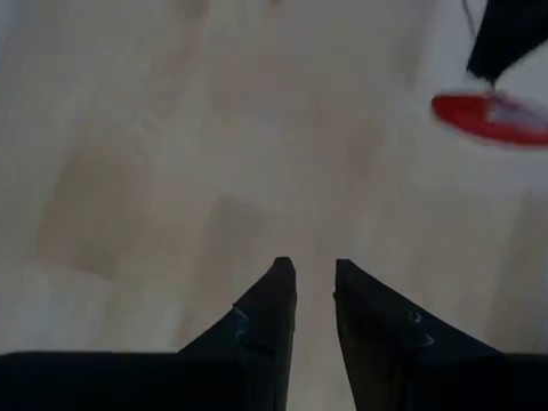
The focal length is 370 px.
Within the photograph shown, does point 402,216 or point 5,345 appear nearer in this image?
point 5,345

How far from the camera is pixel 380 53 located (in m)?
0.284

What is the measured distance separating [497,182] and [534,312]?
0.162 metres

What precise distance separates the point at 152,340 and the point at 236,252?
73mm

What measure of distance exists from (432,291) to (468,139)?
142 mm

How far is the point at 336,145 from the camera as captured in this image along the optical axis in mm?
272

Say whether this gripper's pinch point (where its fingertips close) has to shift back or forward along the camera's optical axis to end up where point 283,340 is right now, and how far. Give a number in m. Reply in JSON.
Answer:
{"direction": "back", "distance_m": 0.041}

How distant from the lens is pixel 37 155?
0.633ft

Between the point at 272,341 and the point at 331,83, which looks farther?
the point at 331,83

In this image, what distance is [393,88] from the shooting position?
292 mm

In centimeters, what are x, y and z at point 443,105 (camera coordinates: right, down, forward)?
(8.1, -4.8, 17.5)

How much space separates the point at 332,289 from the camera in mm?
279

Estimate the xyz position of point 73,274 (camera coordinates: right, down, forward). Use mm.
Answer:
(-110, 38, 203)

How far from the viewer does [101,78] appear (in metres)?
0.203

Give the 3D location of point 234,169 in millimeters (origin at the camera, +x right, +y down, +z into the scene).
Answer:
(-25, -23, 240)

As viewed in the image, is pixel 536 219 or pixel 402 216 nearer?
pixel 402 216

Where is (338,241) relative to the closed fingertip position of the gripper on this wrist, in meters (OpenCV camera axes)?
(0.036, 0.008, 0.169)

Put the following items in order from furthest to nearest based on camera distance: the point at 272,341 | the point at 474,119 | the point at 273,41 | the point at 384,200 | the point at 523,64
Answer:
the point at 523,64 > the point at 384,200 > the point at 273,41 > the point at 474,119 > the point at 272,341

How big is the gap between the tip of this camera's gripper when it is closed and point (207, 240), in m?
0.137

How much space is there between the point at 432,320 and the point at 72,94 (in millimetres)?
206

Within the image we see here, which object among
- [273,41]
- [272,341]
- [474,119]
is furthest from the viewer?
[273,41]

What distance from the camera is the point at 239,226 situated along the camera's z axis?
24.3cm

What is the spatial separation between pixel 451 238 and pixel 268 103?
0.209 meters

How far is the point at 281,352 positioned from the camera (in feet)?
0.210

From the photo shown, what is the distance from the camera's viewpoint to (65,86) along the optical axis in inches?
7.74

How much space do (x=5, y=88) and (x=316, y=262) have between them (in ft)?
0.694

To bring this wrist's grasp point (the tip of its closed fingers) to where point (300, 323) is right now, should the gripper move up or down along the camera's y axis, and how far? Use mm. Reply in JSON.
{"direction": "down", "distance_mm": 67}
